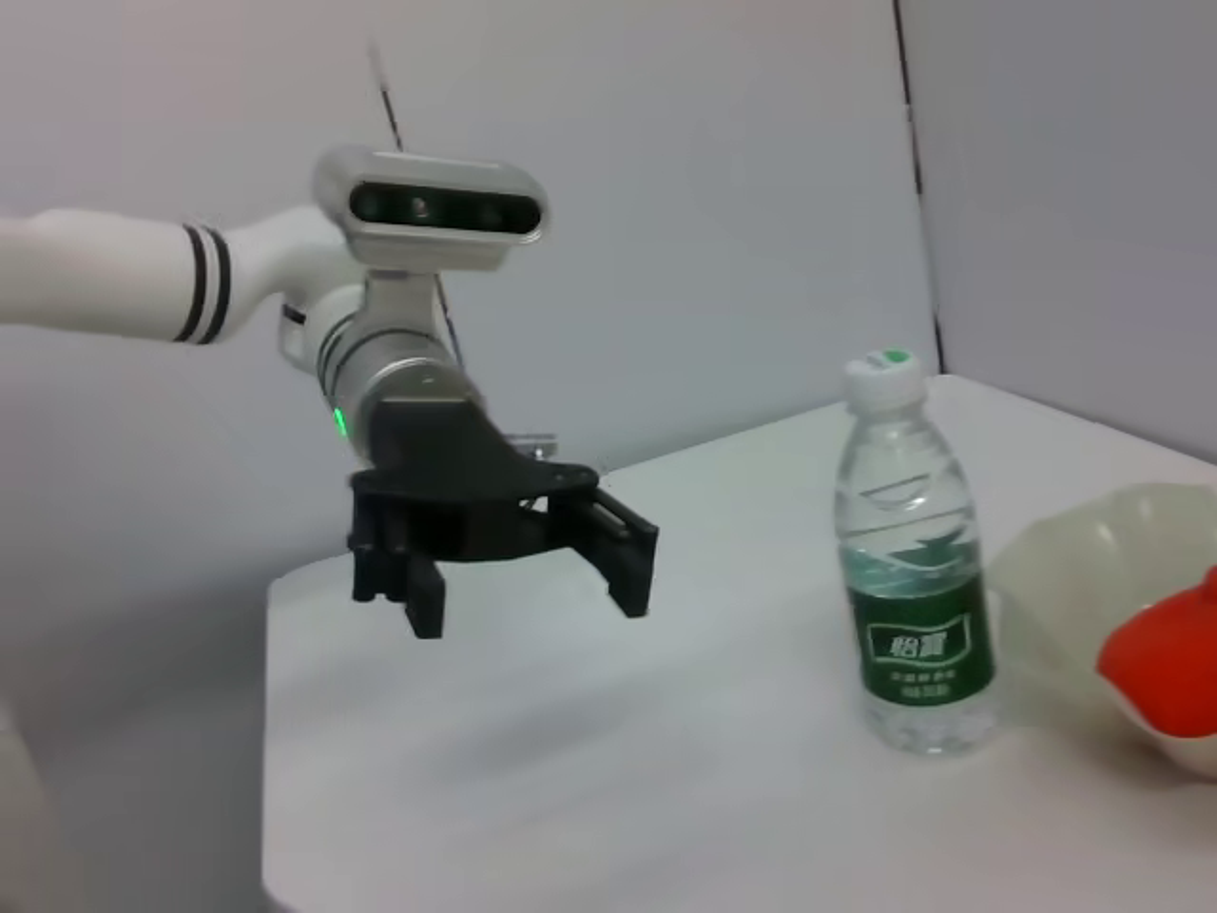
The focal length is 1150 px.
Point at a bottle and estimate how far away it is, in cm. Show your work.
Position in the image: (906, 514)
Edges: (883, 353), (936, 754)
Size in the image = sqrt((936 - 883)^2 + (754 - 353)^2) = 404 px
Actual size: about 18.0 cm
Distance = focal length * actual size / size in the image = 1150 * 18.0 / 404 = 51.2 cm
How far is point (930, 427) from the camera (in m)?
0.484
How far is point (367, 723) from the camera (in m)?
0.641
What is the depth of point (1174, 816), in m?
0.447
